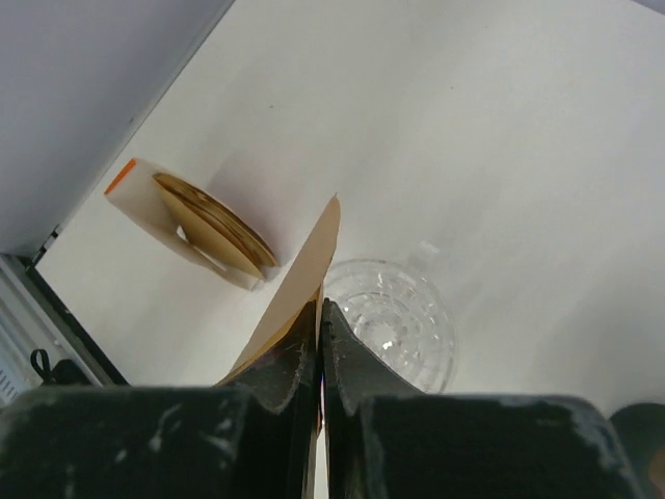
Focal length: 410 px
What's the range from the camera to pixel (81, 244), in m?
Roughly 0.568 meters from the viewpoint.
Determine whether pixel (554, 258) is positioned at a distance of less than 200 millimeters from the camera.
No.
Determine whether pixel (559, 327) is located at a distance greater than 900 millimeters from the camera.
No.
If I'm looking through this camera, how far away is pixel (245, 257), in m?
0.446 meters or so.
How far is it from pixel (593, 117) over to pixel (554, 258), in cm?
The distance is about 15.1 centimeters.
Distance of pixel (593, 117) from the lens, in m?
Roughly 0.413 meters.
